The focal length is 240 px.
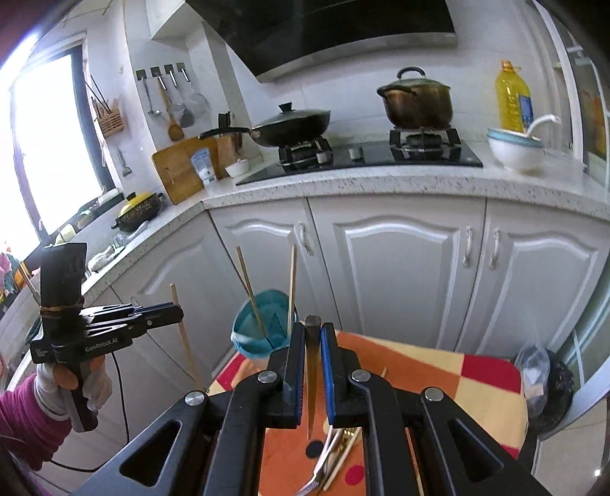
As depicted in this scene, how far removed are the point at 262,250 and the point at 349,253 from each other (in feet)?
1.076

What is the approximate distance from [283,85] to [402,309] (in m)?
1.118

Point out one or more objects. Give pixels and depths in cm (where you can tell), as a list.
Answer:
- loose chopstick (342, 461): 26.1 cm
- fork (320, 468): 25.6 cm
- cup (268, 323): 42.6 cm
- dark chopstick (312, 343)

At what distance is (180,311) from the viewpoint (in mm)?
218

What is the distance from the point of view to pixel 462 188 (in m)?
0.367

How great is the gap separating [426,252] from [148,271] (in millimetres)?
827

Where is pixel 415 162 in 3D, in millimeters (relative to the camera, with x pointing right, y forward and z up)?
(248, 459, 248)

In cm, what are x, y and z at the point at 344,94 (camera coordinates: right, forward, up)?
(16.3, 81.0, 77.0)

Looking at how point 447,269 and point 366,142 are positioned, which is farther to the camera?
point 366,142

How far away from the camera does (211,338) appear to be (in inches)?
35.82

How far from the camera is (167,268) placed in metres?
0.714

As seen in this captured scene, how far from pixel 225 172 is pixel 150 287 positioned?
706 millimetres

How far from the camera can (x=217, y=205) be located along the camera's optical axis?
29.56 inches

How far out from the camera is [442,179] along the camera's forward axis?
38.1cm

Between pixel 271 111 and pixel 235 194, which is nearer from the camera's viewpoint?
pixel 235 194

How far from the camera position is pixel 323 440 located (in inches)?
11.87

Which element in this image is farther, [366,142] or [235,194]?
[366,142]

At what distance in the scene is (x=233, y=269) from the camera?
98.1 centimetres
